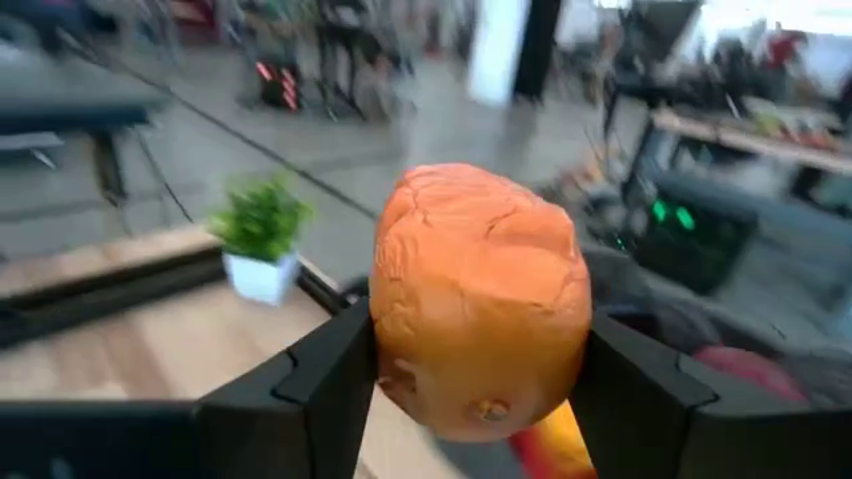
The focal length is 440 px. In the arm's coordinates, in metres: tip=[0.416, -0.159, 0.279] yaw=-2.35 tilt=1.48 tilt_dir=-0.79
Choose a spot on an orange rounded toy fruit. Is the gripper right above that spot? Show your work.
Orange rounded toy fruit: at (481, 292)
Spot straight below the gripper: (471, 318)
Gap right in the picture: about -0.003 m
Gap up in the picture: about -0.023 m (measured parallel to the ground, though from here the point appears above the landing spot)
Picture right, in the arm's axes = (cos(yaw), sin(yaw)) = (cos(-2.35), sin(-2.35)) = (-0.703, -0.711)
Picture up, in the arm's axes = (-sin(yaw), cos(yaw)) = (0.711, -0.703)
Move = gap right * picture right + gap up * picture up = -0.003 * (-0.703, -0.711) + (-0.023) * (0.711, -0.703) = (-0.014, 0.018) m
New position = tip + move = (0.416, -0.159) + (-0.014, 0.018) = (0.402, -0.141) m
Distance to move = sqrt((-0.014)^2 + 0.018^2) = 0.023 m
Lined up (within 0.02 m)? 0.023 >= 0.02, so no
